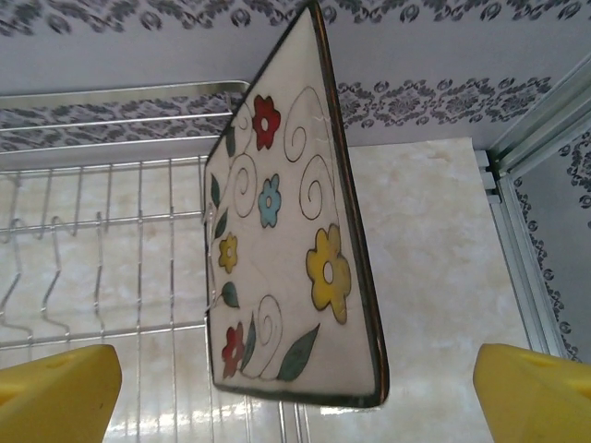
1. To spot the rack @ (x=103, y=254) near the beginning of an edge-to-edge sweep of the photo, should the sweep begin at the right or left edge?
left
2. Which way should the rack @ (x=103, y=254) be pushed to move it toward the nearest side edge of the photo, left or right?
left
